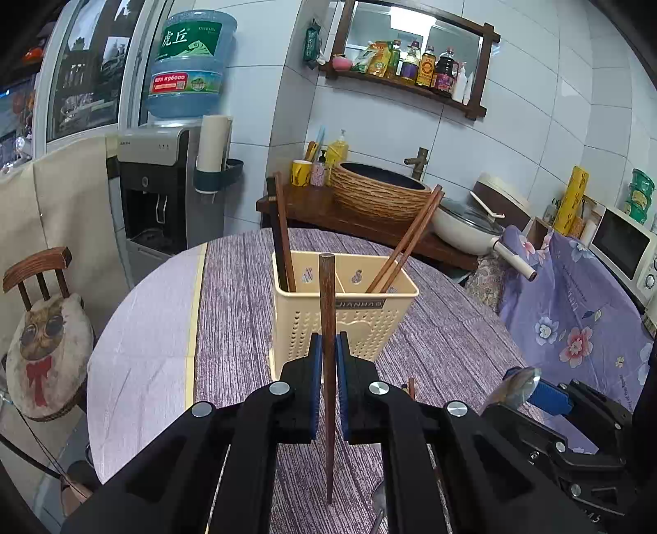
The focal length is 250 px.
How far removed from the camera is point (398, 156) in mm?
1043

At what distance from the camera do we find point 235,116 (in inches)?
28.03

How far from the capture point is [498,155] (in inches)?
35.83

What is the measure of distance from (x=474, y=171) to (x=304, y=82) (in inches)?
34.21

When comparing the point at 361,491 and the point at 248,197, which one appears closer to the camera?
the point at 361,491

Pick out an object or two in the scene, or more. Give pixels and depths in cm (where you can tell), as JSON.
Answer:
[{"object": "table", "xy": [238, 287], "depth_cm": 42.3}, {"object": "upright chopstick", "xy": [327, 312]}]

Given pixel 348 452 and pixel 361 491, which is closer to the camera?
pixel 361 491

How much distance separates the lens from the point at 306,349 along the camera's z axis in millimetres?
257

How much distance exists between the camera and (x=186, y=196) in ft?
2.106

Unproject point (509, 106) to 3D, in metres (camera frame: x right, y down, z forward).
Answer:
(0.864, -0.810, 0.759)

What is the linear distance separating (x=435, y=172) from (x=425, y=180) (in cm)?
6.6

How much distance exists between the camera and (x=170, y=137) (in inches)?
19.73

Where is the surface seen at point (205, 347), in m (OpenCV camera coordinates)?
(-0.170, 0.098, 0.306)

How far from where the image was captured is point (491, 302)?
0.766m

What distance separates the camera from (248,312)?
38.1 centimetres

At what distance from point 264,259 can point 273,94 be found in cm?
58.2

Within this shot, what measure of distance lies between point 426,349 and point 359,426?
1.202 feet

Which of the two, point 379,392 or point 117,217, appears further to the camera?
point 117,217
